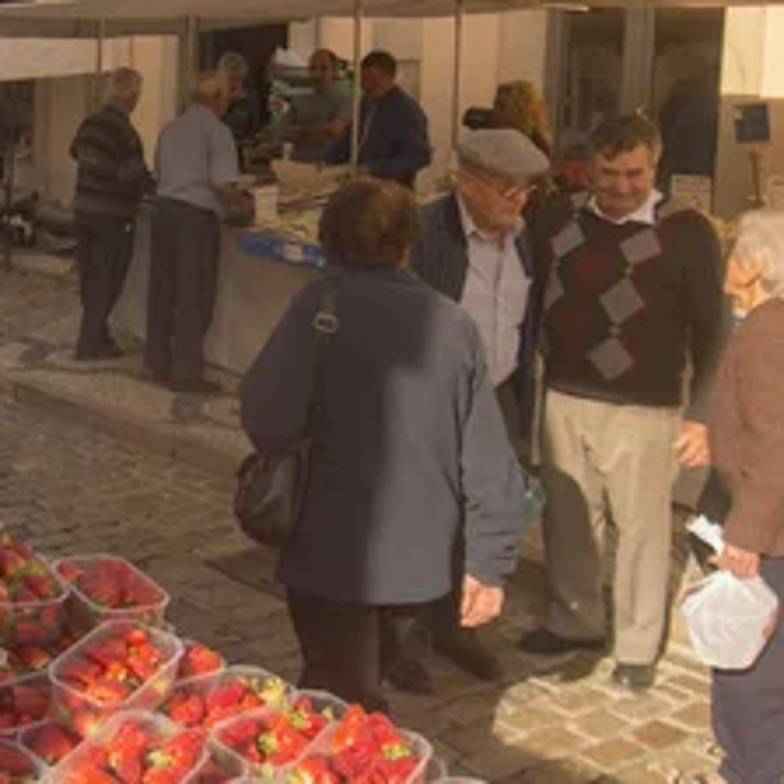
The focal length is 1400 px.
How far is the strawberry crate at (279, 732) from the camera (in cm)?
260.4
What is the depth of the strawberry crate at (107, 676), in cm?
279.1
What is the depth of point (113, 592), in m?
3.170
